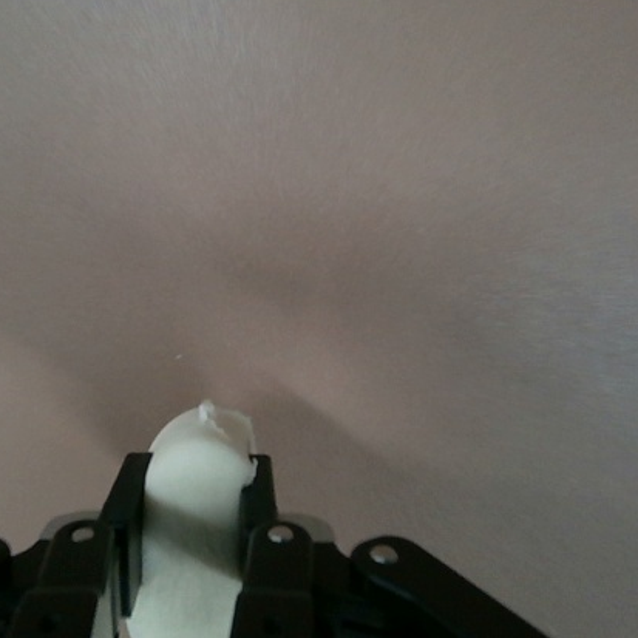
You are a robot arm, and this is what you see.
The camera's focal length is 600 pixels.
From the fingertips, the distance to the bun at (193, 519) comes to 0.03 metres.
